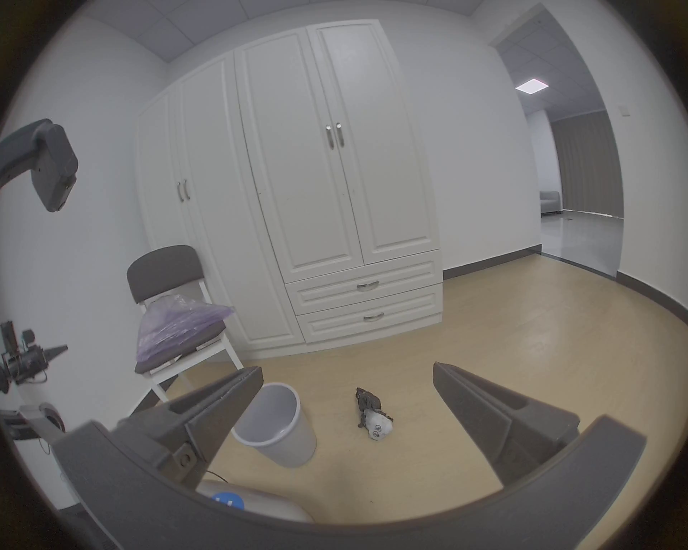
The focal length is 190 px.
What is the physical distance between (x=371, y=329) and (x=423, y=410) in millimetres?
497

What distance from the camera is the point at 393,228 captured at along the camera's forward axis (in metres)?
0.829

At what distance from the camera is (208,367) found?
1.010 meters

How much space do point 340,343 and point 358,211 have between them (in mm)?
708

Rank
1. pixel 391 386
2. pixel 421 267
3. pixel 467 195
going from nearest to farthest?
pixel 391 386, pixel 421 267, pixel 467 195

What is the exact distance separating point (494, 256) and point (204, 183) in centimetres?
226.3

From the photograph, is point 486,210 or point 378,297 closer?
point 378,297

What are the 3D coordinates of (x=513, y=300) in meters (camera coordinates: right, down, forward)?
(1.124, 0.166, 0.965)

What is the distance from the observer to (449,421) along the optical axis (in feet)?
1.577

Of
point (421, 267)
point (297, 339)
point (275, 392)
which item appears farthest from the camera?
point (297, 339)

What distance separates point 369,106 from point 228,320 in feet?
4.292

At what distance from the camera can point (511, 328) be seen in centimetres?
76.5

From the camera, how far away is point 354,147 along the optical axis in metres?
0.709

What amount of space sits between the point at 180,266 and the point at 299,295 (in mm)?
630

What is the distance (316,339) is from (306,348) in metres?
0.095

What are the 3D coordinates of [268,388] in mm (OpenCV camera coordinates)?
(-255, 382, 542)

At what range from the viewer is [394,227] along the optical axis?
32.56 inches

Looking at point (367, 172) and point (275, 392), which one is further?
point (367, 172)

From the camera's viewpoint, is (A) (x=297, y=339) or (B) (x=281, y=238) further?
(A) (x=297, y=339)

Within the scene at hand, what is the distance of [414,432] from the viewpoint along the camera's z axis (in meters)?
0.488

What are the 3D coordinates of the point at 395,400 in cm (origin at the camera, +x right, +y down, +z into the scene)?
(20.1, 48.9, 63.3)

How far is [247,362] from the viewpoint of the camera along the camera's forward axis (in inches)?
39.91

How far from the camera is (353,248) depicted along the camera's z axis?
0.850 meters
